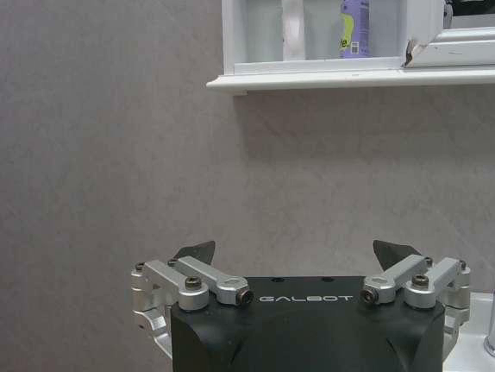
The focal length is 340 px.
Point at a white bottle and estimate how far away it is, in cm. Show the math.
Position in the image: (293, 14)
Opposite edges: (281, 14), (303, 14)
Span in the image = 303 - 281 = 22 px
True span ~ 3.6 cm
Depth = focal length * true span / span in the image = 340 * 3.6 / 22 = 55.6 cm
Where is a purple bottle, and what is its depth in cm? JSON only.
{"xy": [355, 19], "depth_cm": 50.2}
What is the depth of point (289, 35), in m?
0.531
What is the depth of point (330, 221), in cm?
63.1
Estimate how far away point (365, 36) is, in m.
0.510
